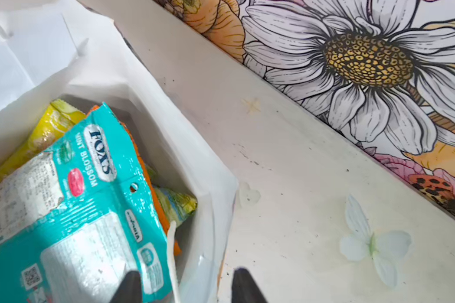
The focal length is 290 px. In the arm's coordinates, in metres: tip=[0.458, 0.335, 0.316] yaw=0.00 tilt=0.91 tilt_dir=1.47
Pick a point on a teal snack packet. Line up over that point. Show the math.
Teal snack packet: pixel (54, 234)
Spot straight below the gripper: (157, 268)
Error right in the picture ≈ -0.079 m
Error up in the picture ≈ 0.021 m
Picture right, in the arm's axes = (cos(yaw), sin(yaw)) = (cos(0.00), sin(0.00)) = (1.000, 0.000)
Picture up, in the arm's axes = (-sin(yaw), cos(yaw)) = (0.000, 1.000)
Move = error right * picture right + error up * picture up = -0.079 * (1.000, 0.000) + 0.021 * (0.000, 1.000) = (-0.079, 0.021) m
Goal = tip + move = (0.458, 0.335) + (-0.079, 0.021) = (0.379, 0.356) m
Distance to move = sqrt((-0.079)^2 + 0.021^2) = 0.082 m
Lined up before the move (within 0.02 m)? 0.082 >= 0.02, so no
